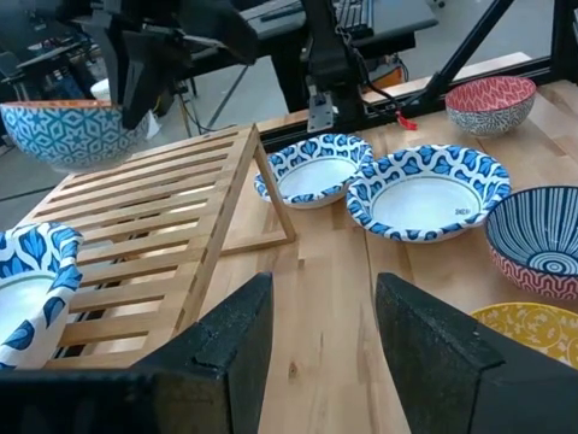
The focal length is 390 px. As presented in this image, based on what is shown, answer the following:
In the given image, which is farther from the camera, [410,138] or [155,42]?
[410,138]

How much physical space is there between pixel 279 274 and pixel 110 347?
10.54 inches

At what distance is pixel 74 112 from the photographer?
0.981 ft

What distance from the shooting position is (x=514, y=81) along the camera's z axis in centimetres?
58.5

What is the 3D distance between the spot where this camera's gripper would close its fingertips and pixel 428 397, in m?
0.041

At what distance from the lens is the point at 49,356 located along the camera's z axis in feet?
0.692

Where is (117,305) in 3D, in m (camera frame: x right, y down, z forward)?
(-0.112, 0.058, 0.252)

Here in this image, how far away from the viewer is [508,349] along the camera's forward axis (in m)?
0.064

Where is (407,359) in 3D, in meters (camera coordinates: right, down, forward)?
(0.026, 0.031, 0.083)

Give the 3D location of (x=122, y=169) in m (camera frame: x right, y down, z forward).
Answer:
(-0.196, -0.056, 0.458)

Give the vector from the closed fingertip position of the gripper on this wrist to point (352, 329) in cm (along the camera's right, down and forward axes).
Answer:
(5.2, 9.0, 27.2)

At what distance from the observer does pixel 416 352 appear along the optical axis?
3.12 inches

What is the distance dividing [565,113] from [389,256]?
0.380 m

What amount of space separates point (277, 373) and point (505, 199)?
27.7cm

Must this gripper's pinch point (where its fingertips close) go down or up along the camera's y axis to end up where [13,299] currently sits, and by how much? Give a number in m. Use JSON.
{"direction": "down", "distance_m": 0.038}

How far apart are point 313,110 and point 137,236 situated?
0.573 meters

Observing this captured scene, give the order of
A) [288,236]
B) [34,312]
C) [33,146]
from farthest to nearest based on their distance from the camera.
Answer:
[288,236] → [33,146] → [34,312]

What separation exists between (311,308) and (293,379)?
0.085 meters

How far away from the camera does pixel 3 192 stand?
376.6 centimetres

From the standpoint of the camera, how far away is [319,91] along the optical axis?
716 millimetres

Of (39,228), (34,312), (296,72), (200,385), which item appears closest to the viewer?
(200,385)

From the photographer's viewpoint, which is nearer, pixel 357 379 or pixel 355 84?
pixel 357 379

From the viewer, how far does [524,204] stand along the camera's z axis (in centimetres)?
38.1

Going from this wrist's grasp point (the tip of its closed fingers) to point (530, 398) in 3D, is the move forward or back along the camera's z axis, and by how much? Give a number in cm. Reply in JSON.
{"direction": "back", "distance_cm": 6.2}

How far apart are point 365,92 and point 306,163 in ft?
0.761

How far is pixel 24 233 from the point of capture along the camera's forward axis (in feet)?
0.892

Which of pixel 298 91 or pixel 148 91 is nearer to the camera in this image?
pixel 148 91
